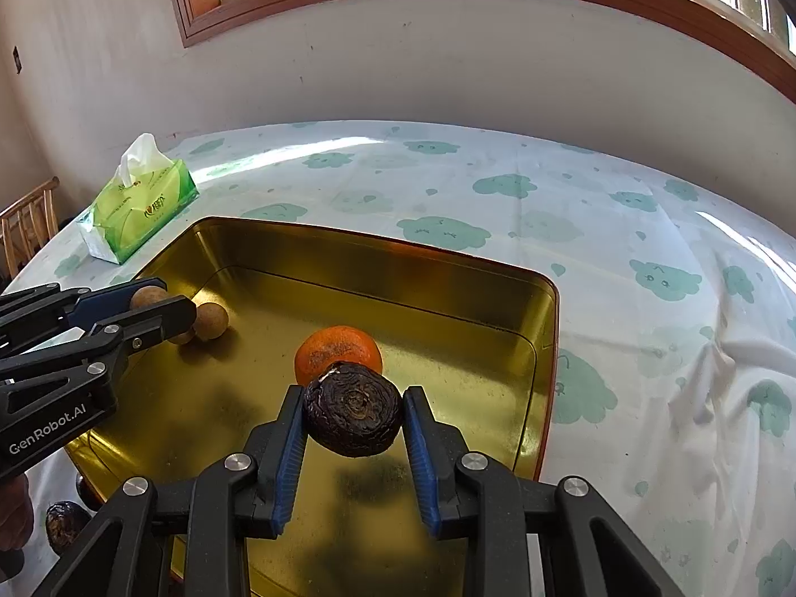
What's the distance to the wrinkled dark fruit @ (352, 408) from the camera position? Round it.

0.11 metres

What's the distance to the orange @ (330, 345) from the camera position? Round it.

0.16 metres

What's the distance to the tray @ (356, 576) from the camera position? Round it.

0.11 metres

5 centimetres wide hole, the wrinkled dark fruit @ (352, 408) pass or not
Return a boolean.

true

